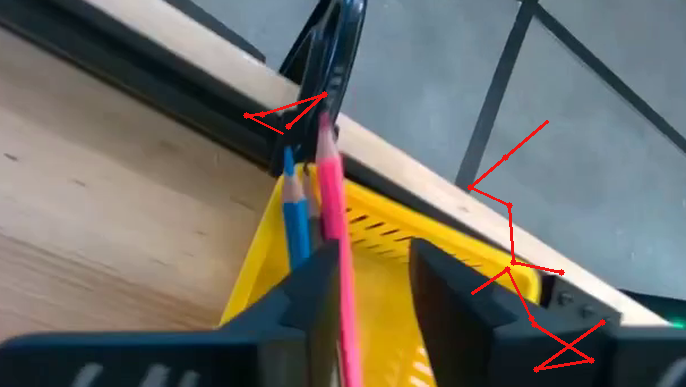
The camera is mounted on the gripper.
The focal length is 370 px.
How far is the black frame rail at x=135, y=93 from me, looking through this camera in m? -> approx. 0.149 m
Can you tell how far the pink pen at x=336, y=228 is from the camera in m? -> approx. 0.119 m
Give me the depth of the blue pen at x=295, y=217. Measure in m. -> approx. 0.118 m
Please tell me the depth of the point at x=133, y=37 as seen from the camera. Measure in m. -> approx. 0.133 m
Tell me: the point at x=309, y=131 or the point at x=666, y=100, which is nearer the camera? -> the point at x=309, y=131
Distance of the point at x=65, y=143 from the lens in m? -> approx. 0.139 m
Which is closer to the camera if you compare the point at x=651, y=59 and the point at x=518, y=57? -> the point at x=518, y=57
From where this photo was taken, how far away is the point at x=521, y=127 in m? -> approx. 1.426 m
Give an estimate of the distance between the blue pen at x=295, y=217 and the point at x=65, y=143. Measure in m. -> approx. 0.098 m
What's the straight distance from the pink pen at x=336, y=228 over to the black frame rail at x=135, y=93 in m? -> approx. 0.102 m
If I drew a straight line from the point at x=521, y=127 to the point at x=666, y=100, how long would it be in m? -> approx. 1.099 m
